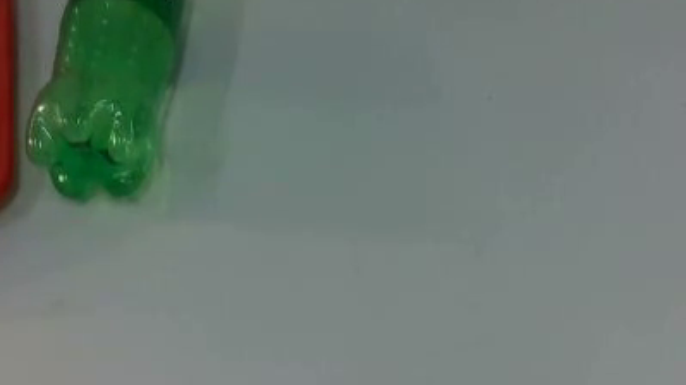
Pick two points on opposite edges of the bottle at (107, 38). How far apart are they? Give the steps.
Real size ≈ 5.9 cm
Endpoints: (61, 30), (178, 51)
Size in the image = √((178 - 61)² + (51 - 30)²) = 119 px
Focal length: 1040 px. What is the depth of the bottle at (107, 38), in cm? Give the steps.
Depth = focal length · real size / size in the image = 1040 · 5.9 / 119 = 51.6 cm
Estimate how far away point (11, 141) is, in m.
0.541
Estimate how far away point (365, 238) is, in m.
0.507
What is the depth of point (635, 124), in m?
0.556
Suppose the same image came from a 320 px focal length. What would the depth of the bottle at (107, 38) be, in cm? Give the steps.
Depth = focal length · real size / size in the image = 320 · 5.9 / 119 = 15.9 cm
